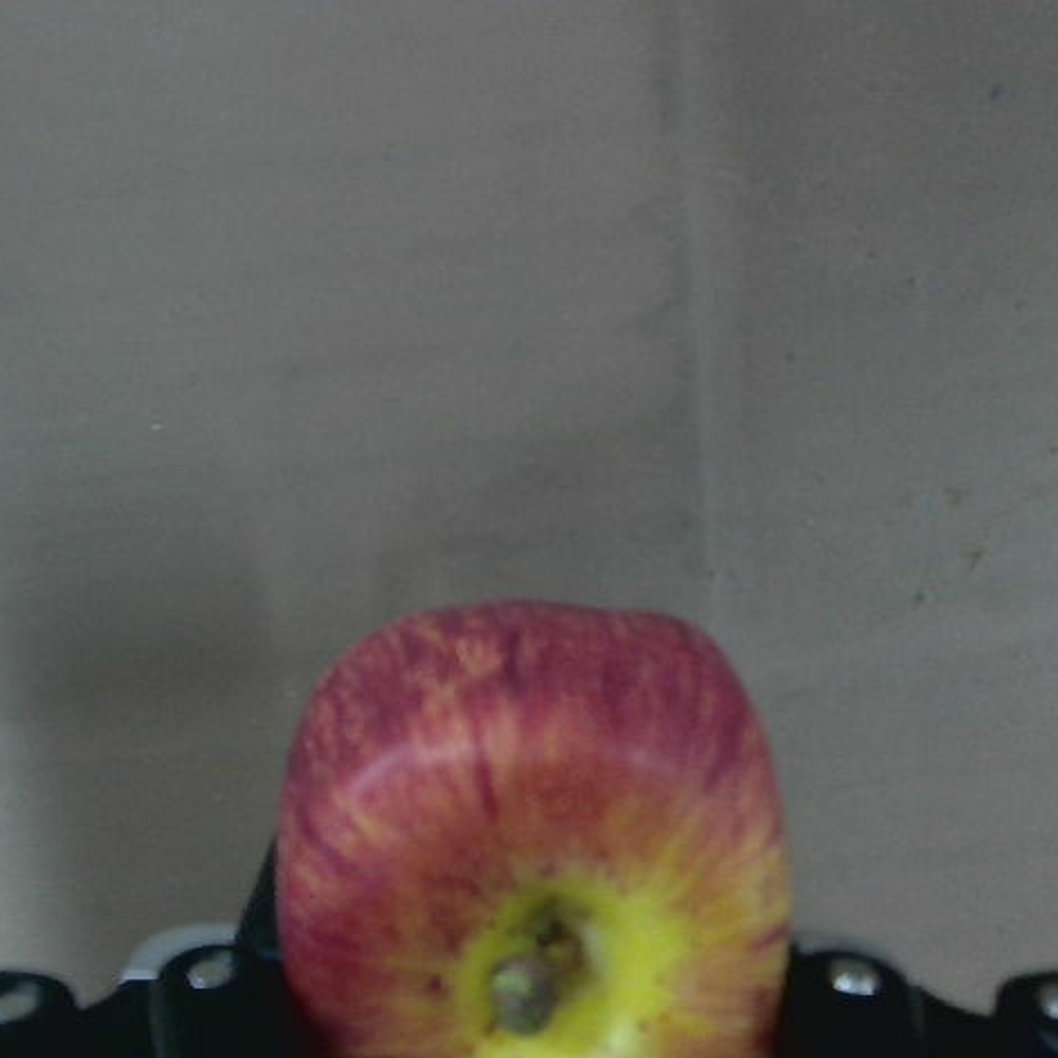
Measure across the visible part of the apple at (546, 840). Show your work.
Real span ≈ 5.8 cm
Endpoints: (279, 840), (782, 840)
Span in pixels = 782 − 279 = 503 px
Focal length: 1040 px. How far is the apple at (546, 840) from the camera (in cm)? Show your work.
Depth = focal length × real span ÷ span in pixels = 1040 × 5.8 ÷ 503 = 12.0 cm
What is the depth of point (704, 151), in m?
0.187
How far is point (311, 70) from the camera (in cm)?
18.3
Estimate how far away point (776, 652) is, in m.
0.199
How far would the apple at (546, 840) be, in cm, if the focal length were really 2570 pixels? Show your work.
Depth = focal length × real span ÷ span in pixels = 2570 × 5.8 ÷ 503 = 29.6 cm
